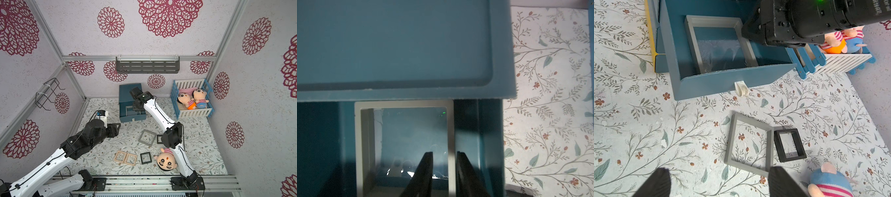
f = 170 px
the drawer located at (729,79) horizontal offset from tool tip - 0.8 cm to the right
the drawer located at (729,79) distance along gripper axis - 14.0 cm
